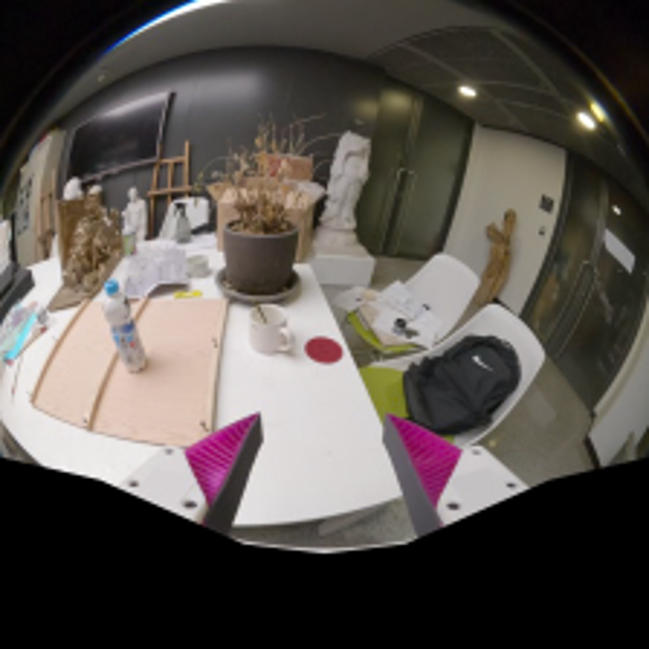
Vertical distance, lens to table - 40 centimetres
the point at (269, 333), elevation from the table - 6 centimetres
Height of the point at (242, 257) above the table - 13 centimetres
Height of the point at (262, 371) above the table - 0 centimetres
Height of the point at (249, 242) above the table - 18 centimetres
